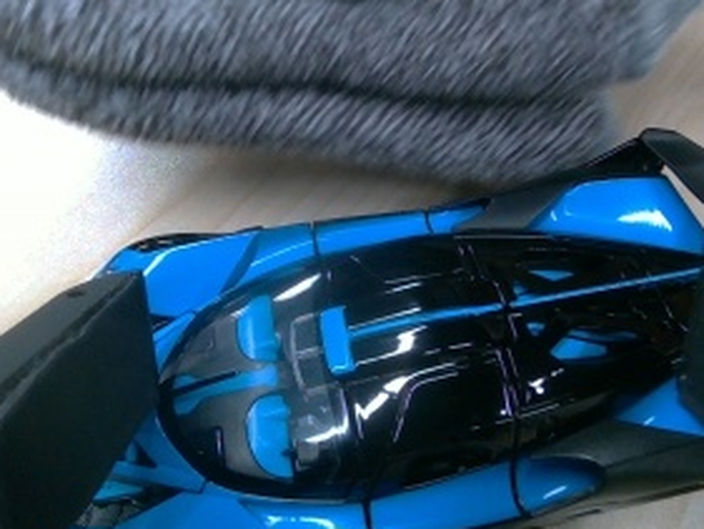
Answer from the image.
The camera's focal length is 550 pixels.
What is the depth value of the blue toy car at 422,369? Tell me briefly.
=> Estimated at 8.7 cm.
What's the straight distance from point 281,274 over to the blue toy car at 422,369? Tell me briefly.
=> roughly 3.5 cm
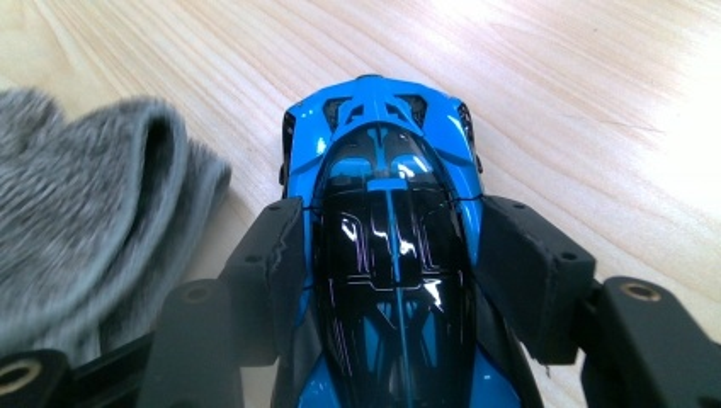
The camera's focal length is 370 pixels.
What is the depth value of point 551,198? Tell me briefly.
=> Estimated at 14.1 cm.
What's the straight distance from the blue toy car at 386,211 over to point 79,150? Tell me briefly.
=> roughly 11.2 cm
